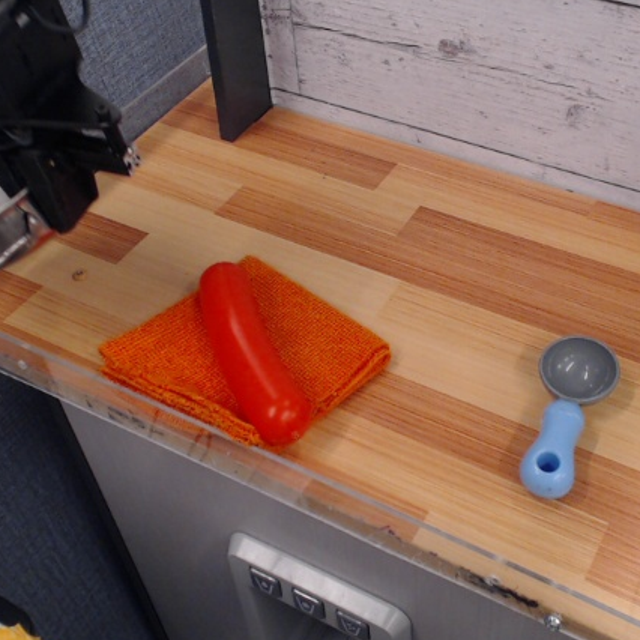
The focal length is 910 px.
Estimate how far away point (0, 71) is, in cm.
34.2
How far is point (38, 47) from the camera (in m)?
0.358
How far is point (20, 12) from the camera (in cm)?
34.5
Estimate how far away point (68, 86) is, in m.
0.369
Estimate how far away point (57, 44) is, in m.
0.368
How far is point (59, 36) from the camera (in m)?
0.368
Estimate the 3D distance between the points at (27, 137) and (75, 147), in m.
0.024
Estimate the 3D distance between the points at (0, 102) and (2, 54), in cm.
2.1
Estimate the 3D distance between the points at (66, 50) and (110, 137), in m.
0.046
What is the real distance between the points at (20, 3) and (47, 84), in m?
0.034
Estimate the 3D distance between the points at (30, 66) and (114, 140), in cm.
4.2
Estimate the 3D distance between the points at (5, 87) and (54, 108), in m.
0.020
